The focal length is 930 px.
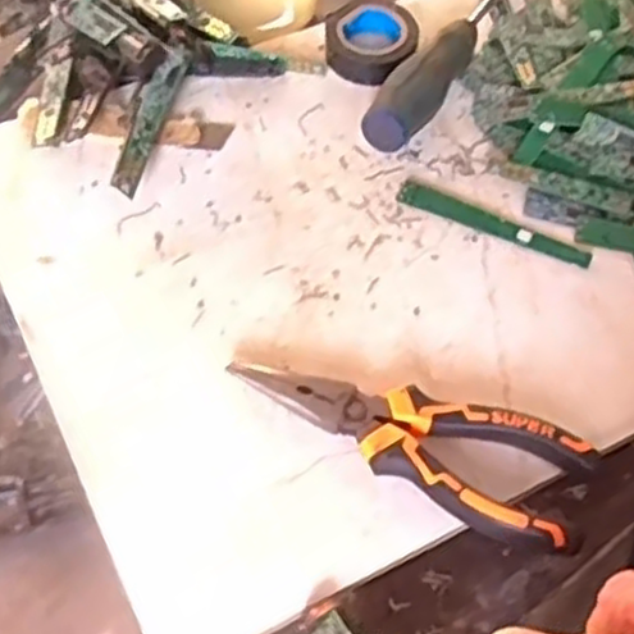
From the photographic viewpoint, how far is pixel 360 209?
458 mm

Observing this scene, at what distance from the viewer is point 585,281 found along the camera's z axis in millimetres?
438

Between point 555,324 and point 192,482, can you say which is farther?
point 555,324

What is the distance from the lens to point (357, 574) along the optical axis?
358 millimetres

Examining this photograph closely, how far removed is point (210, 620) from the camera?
0.348 m

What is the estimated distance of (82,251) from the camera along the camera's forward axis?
1.431 ft

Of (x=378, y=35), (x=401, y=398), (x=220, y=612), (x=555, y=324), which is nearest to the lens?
(x=220, y=612)

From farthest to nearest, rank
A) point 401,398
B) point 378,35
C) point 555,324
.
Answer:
point 378,35
point 555,324
point 401,398

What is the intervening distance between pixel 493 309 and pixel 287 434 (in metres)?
0.115

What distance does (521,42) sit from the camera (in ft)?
1.687

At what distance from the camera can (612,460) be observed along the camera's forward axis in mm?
405

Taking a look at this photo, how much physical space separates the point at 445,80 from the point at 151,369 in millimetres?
217

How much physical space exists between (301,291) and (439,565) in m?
0.137

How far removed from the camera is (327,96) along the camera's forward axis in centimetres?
49.8

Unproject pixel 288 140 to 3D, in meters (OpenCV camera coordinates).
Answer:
(-0.015, -0.092, 0.481)

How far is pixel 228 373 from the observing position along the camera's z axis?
15.78 inches

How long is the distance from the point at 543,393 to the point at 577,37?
8.70 inches

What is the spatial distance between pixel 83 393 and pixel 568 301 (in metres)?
0.222

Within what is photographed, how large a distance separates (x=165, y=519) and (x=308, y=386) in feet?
0.256

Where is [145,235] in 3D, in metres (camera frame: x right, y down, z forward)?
(-0.081, -0.039, 0.444)

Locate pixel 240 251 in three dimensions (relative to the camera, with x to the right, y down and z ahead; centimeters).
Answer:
(-3.6, -3.1, 44.1)

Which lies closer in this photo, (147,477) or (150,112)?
(147,477)
